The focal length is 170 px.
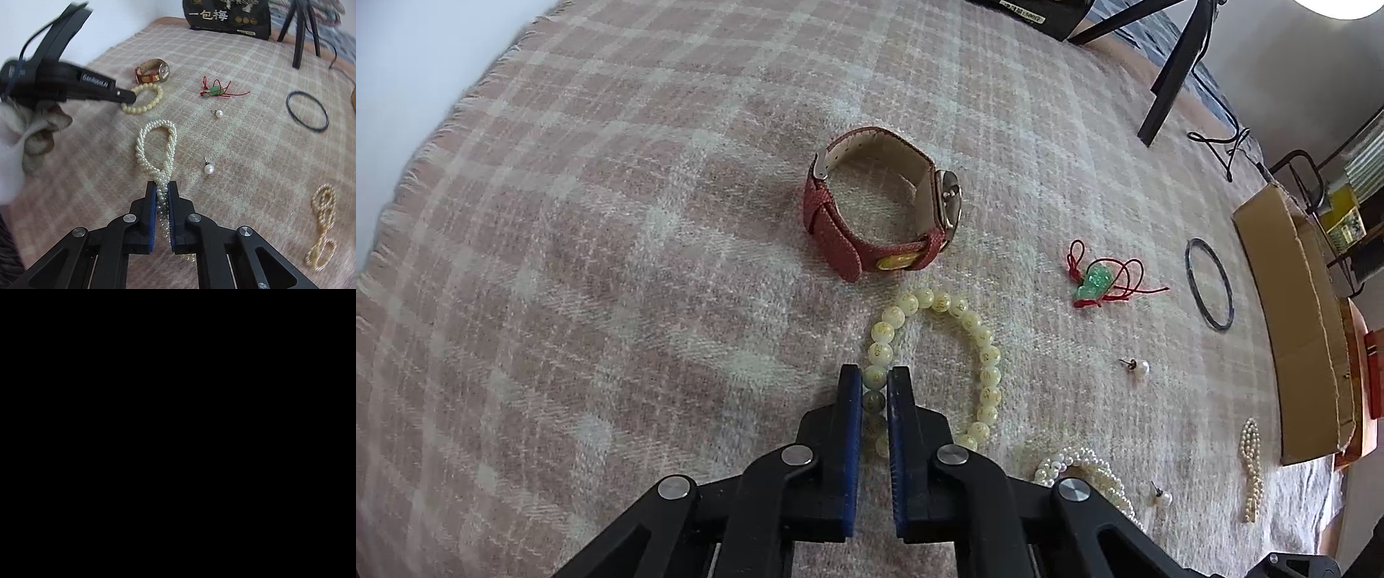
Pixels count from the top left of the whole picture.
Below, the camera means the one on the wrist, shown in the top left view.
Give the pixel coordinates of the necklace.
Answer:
(157, 147)

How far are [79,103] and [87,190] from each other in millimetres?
190

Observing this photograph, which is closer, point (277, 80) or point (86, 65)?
point (277, 80)

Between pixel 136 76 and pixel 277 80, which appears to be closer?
pixel 277 80

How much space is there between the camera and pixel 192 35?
0.356 metres

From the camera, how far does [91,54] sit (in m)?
0.385

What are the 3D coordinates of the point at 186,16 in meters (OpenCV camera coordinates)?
(0.035, -0.359, 0.363)

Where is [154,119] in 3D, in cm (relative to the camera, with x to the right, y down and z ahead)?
(-2.9, -3.1, 20.0)

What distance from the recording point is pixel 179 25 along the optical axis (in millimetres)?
434

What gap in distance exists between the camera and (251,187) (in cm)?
13.2

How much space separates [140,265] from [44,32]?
513mm

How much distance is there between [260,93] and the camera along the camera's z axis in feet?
0.642

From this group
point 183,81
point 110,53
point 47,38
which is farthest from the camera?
point 110,53

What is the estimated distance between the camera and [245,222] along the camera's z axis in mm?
116

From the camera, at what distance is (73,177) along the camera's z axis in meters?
0.173

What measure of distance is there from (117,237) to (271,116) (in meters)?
0.189

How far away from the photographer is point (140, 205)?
0.297ft

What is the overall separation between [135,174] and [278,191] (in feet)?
0.454
